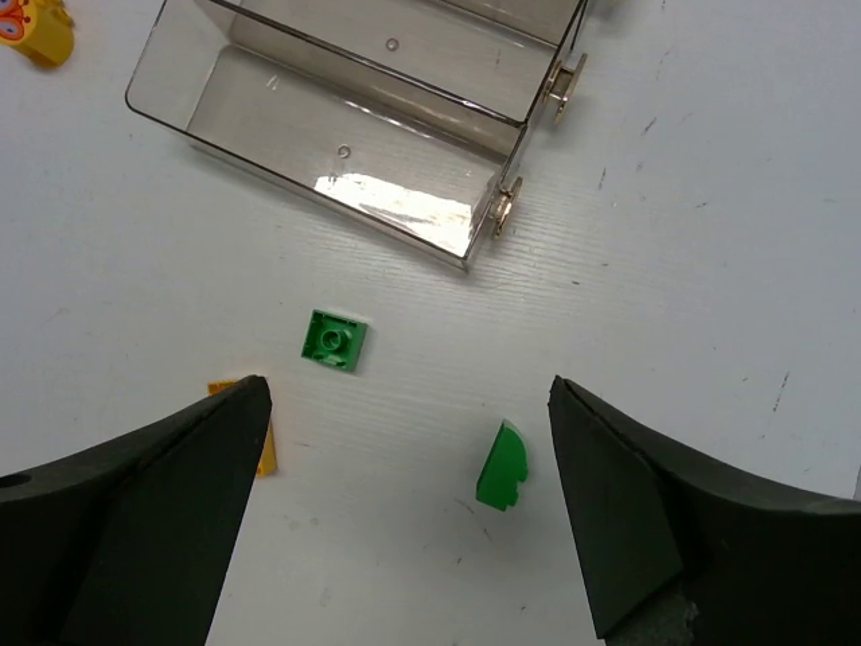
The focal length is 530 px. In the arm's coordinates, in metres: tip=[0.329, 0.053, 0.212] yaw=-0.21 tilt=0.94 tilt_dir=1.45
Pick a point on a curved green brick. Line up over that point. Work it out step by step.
Curved green brick: at (503, 470)
Going straight down, the gripper lands at: (456, 370)
Error right in the image ≈ 0.031 m
Error up in the image ≈ -0.058 m
Image right, in the arm's axes = (cos(yaw), sin(yaw)) = (cos(-0.21), sin(-0.21)) = (0.978, -0.208)
Image up, in the arm's axes = (-sin(yaw), cos(yaw)) = (0.208, 0.978)
Move = error right · image right + error up · image up = 0.031 · (0.978, -0.208) + (-0.058) · (0.208, 0.978) = (0.018, -0.063) m
Goal = tip + move = (0.329, 0.053) + (0.018, -0.063) = (0.347, -0.010) m
Distance to move = √(0.018² + (-0.063)²) = 0.066 m
Already lined up (within 0.02 m)? 0.066 ≥ 0.02, so no
